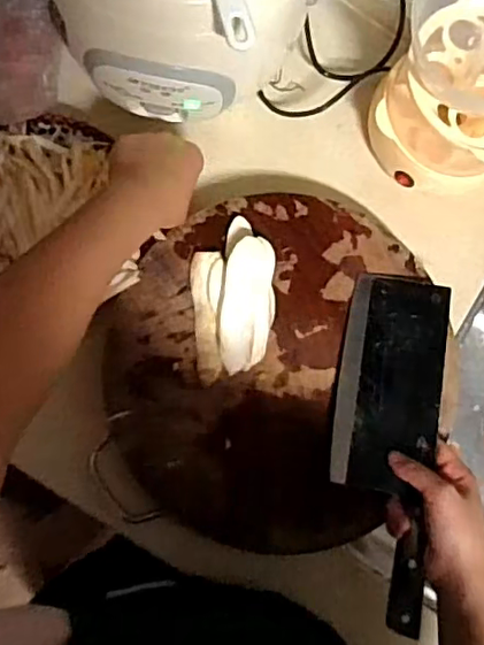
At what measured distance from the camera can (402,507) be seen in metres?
0.548

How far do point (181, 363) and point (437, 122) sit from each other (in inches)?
12.11

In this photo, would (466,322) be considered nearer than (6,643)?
No

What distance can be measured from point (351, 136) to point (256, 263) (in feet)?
0.643

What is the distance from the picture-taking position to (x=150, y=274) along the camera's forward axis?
0.587 m

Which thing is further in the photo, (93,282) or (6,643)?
(93,282)

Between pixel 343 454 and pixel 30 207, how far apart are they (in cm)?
34.1

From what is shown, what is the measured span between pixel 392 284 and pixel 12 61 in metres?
0.381

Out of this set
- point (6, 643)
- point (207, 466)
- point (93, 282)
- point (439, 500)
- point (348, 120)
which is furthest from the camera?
point (348, 120)

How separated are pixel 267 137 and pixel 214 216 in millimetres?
130

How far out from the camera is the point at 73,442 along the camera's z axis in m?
0.614

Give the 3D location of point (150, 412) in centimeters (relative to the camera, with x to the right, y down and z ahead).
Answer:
(-7.8, 7.7, 56.7)

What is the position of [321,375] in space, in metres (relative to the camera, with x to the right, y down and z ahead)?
(0.073, 0.048, 0.588)

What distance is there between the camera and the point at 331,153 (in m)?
0.675

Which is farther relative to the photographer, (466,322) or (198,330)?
(466,322)

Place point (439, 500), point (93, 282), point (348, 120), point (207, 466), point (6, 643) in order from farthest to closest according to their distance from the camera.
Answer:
point (348, 120), point (207, 466), point (439, 500), point (93, 282), point (6, 643)

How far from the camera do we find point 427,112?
0.550 m

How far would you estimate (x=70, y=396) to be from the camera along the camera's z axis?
618mm

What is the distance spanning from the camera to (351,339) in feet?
1.935

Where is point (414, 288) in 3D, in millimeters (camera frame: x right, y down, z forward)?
(160, -32, 592)

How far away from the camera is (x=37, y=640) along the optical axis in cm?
31.5

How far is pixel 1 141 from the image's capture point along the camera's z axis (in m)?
0.578

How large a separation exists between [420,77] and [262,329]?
0.845 ft
